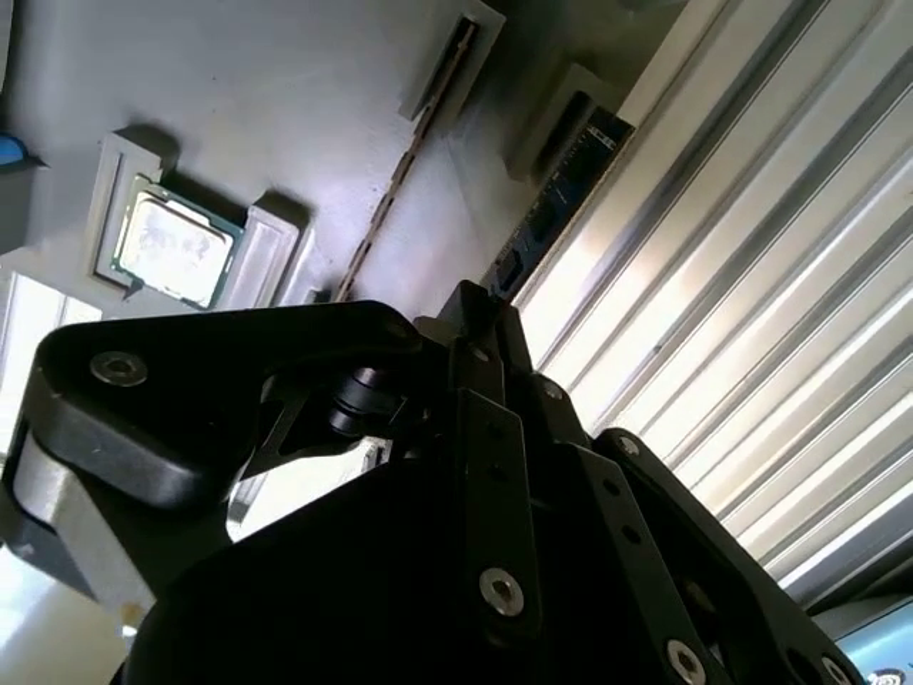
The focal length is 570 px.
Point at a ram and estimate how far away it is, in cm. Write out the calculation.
Position in the image: (559, 184)
Edge pixels: (491, 290), (615, 117)
Apparent span = sqrt((615 - 491)**2 + (290 - 117)**2) = 213 px
Actual span ~ 5.3 cm
Depth = focal length * actual span / apparent span = 570 * 5.3 / 213 = 14.2 cm
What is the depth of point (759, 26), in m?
0.167
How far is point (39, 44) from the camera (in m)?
0.170
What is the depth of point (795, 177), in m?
0.188
